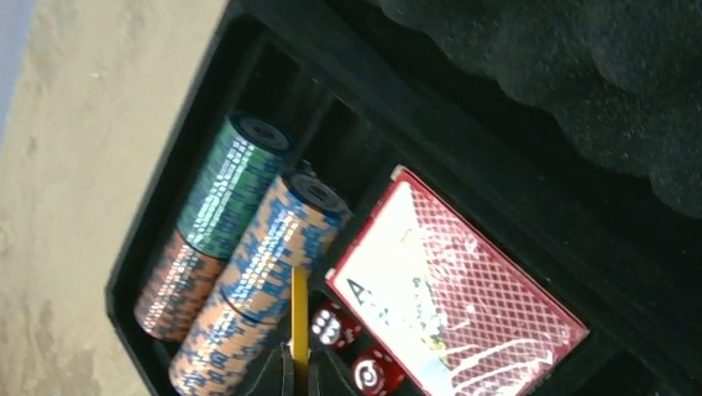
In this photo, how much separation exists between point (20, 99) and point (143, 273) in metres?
0.323

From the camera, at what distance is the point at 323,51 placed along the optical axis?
19.9 cm

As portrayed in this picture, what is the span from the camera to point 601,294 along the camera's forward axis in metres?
0.154

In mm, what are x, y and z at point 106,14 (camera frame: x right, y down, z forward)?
(-191, -144, 413)

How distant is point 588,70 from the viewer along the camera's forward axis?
0.143 m

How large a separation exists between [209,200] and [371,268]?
0.092 metres

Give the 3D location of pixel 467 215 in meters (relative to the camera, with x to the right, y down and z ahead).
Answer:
(0.044, 0.007, 0.207)

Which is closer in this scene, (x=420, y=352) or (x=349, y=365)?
(x=420, y=352)

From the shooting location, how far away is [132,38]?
390 millimetres

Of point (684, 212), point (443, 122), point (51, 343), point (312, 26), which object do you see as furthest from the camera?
point (51, 343)

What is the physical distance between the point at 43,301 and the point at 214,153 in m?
0.342

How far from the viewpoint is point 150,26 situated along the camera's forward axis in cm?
37.6

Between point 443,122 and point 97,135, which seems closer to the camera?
point 443,122

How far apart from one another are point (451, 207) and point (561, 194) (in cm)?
6.1

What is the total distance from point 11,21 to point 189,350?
0.413 meters

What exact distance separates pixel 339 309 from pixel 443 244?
6.6cm

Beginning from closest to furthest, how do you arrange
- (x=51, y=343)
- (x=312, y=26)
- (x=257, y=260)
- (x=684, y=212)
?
(x=684, y=212)
(x=312, y=26)
(x=257, y=260)
(x=51, y=343)

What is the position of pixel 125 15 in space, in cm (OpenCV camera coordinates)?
(-16.9, -13.7, 39.6)

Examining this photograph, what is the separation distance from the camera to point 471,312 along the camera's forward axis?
20.2 cm

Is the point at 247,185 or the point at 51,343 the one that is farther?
the point at 51,343

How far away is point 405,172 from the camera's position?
0.219 meters

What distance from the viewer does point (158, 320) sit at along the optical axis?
0.294m

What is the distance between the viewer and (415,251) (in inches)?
8.52
